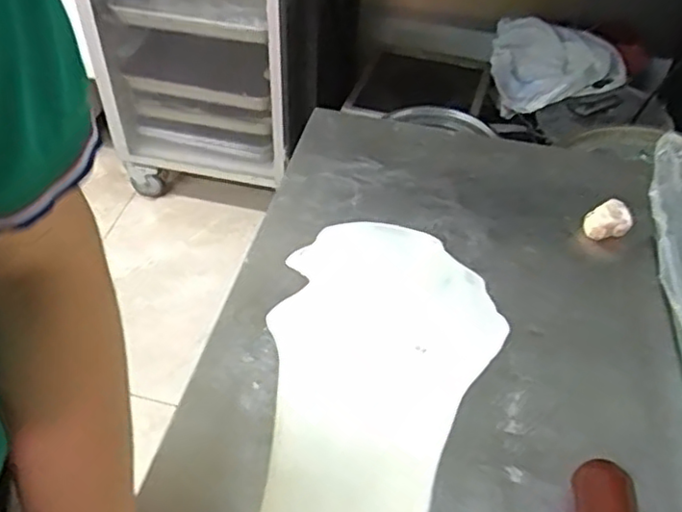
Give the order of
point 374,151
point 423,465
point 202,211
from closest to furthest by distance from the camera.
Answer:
point 423,465 → point 374,151 → point 202,211

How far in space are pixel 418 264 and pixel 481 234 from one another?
0.076m

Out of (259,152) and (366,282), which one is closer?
(366,282)

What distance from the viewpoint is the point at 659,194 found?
60.9 centimetres

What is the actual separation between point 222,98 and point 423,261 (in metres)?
1.170

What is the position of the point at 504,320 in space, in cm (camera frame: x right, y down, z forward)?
(13.8, 5.4, 55.5)

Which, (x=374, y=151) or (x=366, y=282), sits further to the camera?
(x=374, y=151)

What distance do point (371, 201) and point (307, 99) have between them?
3.223 ft

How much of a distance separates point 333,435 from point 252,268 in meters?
0.182

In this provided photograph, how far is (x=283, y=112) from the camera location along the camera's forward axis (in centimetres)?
156.3

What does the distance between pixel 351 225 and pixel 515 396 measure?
222mm

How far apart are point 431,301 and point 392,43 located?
1651 mm

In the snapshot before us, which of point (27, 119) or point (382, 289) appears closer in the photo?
point (27, 119)

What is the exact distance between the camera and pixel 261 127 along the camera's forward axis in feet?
5.346

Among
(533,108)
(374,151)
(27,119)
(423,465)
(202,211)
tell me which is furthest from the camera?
(202,211)

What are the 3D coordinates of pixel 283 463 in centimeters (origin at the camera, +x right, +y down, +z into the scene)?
(-4.1, 14.5, 45.6)

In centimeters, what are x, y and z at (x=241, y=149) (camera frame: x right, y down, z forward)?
(-26.0, -27.8, 169.8)

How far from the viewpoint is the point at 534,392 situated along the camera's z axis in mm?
508

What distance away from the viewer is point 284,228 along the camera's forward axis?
622mm

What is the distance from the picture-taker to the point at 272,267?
590 mm

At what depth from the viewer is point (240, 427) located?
1.585 feet

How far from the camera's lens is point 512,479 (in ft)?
1.512

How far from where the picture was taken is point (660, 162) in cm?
59.1
